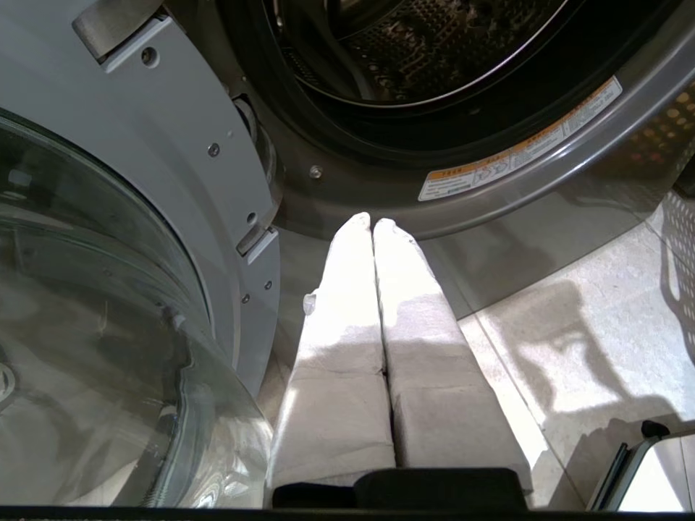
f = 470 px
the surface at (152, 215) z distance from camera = 9.4 in
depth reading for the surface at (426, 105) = 20.4 in
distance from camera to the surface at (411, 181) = 19.5 in
